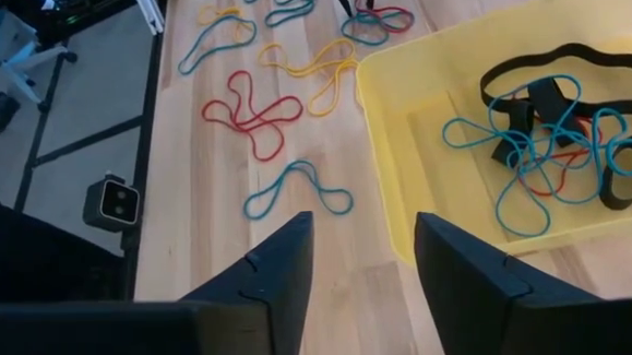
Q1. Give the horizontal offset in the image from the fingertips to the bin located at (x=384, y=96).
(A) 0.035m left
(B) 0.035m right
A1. (B) 0.035m right

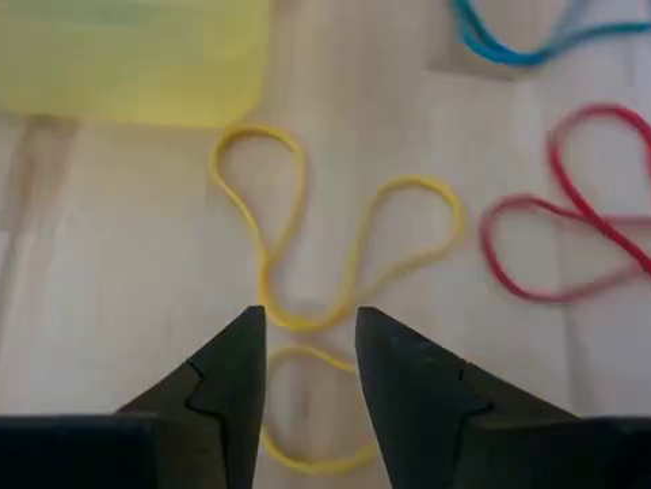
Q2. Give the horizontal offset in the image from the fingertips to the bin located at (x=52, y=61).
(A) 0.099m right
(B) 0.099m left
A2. (B) 0.099m left

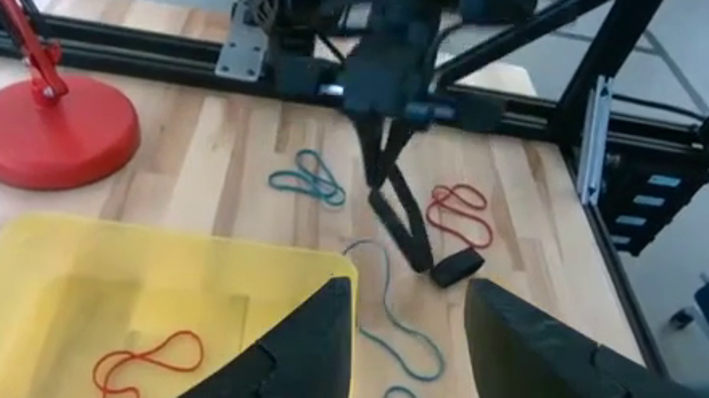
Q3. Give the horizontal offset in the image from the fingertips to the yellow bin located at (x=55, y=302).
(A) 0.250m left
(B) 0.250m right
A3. (A) 0.250m left

